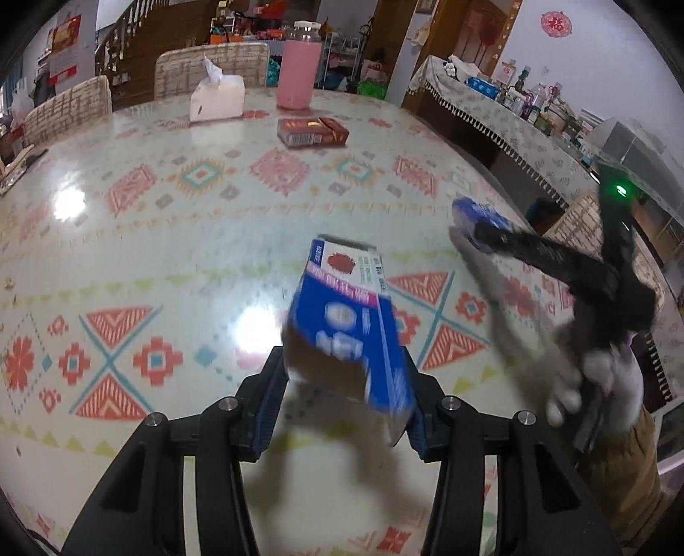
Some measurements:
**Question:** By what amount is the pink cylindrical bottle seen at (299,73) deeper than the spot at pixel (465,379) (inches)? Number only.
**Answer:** 7.2

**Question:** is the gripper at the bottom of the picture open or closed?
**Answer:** it's partly open, with its fingers on either side of a box.

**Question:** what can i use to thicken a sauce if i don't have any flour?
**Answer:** cornstarch mixed with cold water

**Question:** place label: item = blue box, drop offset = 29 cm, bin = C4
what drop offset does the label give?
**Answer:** 29 cm

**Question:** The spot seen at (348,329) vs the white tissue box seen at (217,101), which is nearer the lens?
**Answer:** spot seen at (348,329)

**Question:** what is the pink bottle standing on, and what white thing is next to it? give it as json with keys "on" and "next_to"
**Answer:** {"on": "patterned table", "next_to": "white tissue box"}

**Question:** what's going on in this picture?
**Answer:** a black gripper reaches over a patterned table around a small box, while another black gripper on the right is near a blue item, with a bottle and tissues further back.

